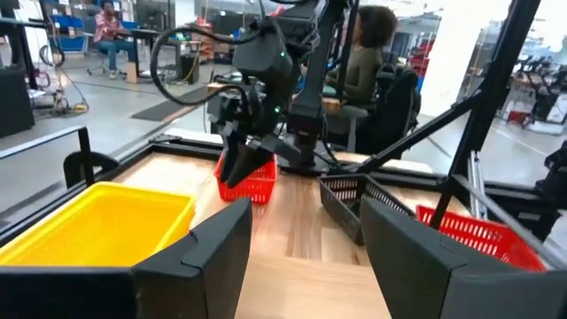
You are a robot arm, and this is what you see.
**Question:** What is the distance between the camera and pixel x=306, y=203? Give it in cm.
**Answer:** 56.6 centimeters

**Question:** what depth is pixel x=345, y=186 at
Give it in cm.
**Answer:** 59.4 centimeters

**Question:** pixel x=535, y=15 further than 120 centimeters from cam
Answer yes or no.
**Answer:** no

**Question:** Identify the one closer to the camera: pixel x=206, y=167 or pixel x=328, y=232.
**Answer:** pixel x=328, y=232

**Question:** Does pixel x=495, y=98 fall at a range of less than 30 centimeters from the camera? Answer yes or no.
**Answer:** no

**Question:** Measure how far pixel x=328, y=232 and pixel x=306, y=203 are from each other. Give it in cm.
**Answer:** 9.2 centimeters

